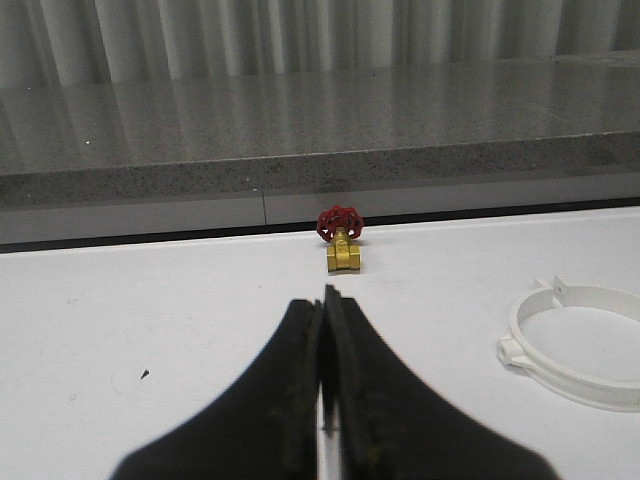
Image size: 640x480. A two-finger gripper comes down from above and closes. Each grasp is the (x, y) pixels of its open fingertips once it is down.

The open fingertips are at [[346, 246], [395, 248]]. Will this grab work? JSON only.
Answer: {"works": false, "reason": "finger_hits_object"}

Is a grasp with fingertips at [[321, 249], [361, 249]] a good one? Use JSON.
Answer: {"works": true}

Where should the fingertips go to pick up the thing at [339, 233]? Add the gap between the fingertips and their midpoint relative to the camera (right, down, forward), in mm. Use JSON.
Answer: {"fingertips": [[322, 243], [361, 243]], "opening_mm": 42, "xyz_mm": [22, 27, 520]}

